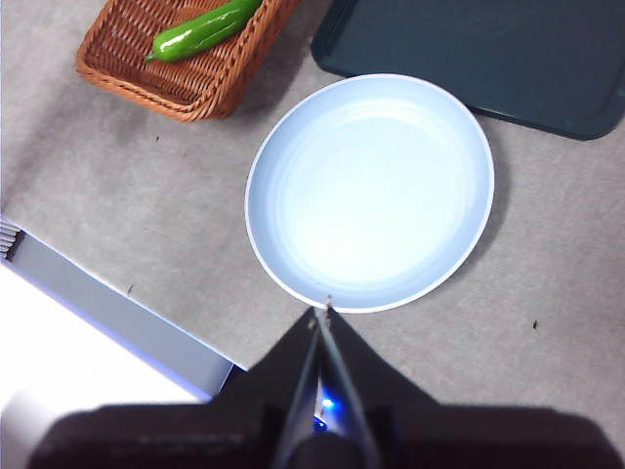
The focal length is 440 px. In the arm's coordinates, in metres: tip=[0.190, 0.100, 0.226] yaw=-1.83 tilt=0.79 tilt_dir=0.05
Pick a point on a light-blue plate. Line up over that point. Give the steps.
Light-blue plate: at (371, 191)
Where the gripper would land: (408, 379)
Offset right in the image ≈ -0.020 m
Offset up in the image ≈ 0.150 m
Image right, in the arm's axes = (cos(yaw), sin(yaw)) = (cos(-1.83), sin(-1.83)) = (-0.256, -0.967)
Image up, in the arm's axes = (-sin(yaw), cos(yaw)) = (0.967, -0.256)
Move = offset right × image right + offset up × image up = -0.020 × (-0.256, -0.967) + 0.150 × (0.967, -0.256) = (0.150, -0.019) m
New position = tip + move = (0.190, 0.100) + (0.150, -0.019) = (0.340, 0.081) m
Length of the move = √(0.150² + (-0.019)²) = 0.151 m
Lined up before the move (within 0.02 m)? 0.151 ≥ 0.02, so no
